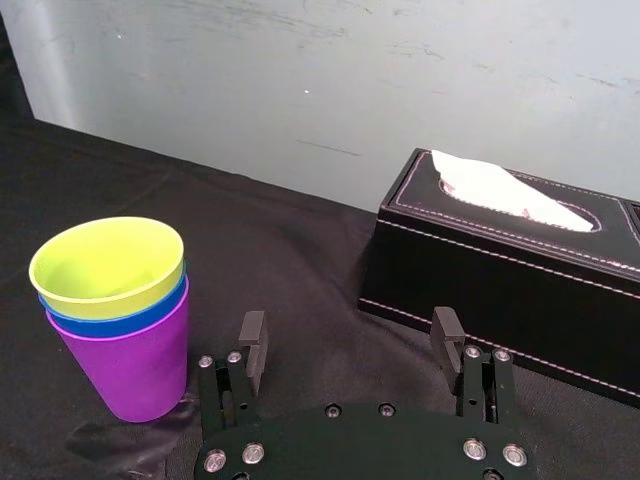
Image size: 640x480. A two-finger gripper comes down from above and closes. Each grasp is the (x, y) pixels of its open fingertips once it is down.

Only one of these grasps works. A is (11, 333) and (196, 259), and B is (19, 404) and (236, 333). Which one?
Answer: A

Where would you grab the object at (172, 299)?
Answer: [[20, 329], [207, 279]]

